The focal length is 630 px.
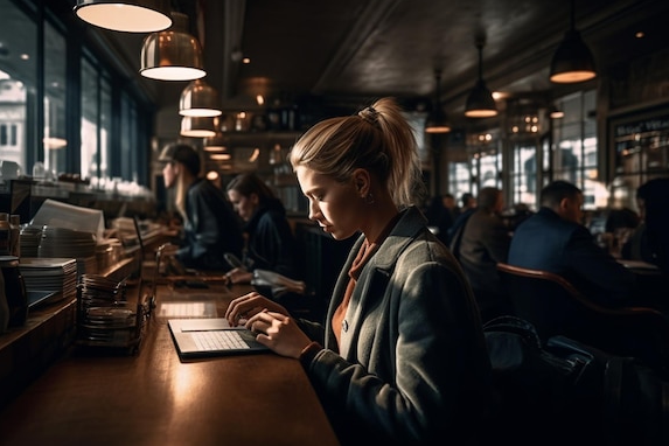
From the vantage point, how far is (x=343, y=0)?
619 centimetres

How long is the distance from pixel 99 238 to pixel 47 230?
0.61 metres

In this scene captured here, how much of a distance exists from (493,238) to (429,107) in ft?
24.2

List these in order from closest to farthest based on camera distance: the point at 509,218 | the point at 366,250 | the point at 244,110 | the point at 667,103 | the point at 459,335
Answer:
the point at 459,335
the point at 366,250
the point at 667,103
the point at 509,218
the point at 244,110

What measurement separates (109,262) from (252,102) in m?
9.32

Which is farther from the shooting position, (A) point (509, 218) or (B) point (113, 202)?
(A) point (509, 218)

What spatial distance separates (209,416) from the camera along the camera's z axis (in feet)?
4.16

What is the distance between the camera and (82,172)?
6.89 meters

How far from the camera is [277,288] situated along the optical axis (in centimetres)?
359

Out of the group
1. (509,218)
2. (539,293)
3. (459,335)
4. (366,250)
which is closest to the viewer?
(459,335)

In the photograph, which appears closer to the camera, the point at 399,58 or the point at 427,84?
the point at 399,58

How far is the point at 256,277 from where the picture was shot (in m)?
3.60

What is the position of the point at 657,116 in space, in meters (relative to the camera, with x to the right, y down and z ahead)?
(3.93, -1.30, 7.70)

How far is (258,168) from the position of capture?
12.3 metres

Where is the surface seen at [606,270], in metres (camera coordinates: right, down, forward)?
(1.48, 0.26, 3.44)

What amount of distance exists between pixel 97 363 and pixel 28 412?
423 millimetres

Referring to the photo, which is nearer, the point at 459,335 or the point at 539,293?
the point at 459,335

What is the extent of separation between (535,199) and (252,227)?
744 centimetres

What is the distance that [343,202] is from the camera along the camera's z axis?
171 centimetres

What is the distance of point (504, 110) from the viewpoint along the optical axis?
432 inches

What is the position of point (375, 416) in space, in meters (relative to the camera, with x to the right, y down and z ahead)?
(0.09, 0.42, 1.36)

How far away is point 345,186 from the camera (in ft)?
5.56

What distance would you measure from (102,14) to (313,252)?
5.06 metres
